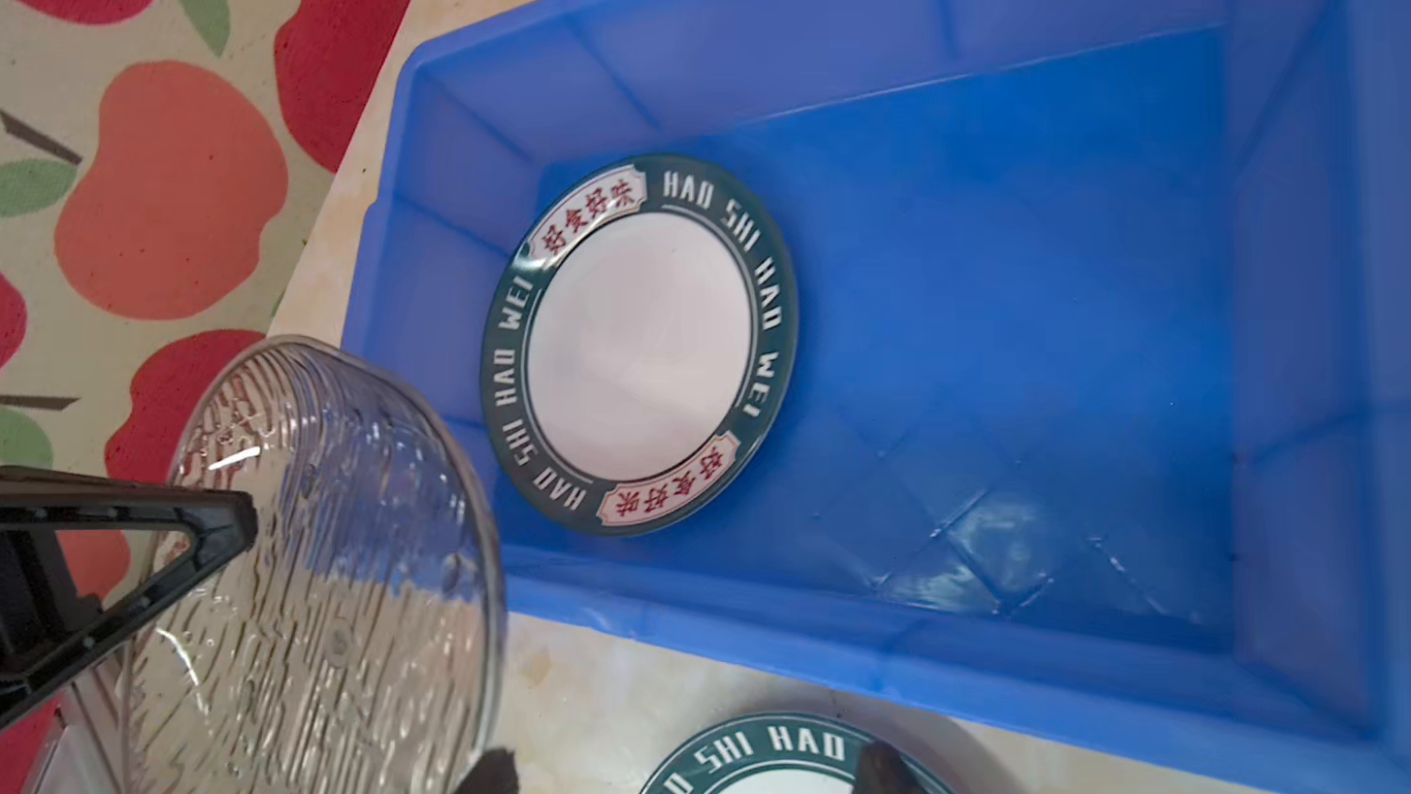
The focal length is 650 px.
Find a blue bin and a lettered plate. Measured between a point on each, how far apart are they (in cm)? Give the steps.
Blue bin: at (1084, 99), depth ≈ 25.8 cm
Lettered plate: at (638, 353), depth ≈ 33.1 cm
Offset in the image plane ≈ 20.2 cm
Depth offset = 33.1 − 25.8 = 7.3 cm
Total distance = √(offset in the image plane² + depth offset²) = √(20.2² + 7.3²) = 21.5 cm
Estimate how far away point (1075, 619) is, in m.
0.229
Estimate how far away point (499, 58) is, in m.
0.312
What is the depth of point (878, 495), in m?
0.268
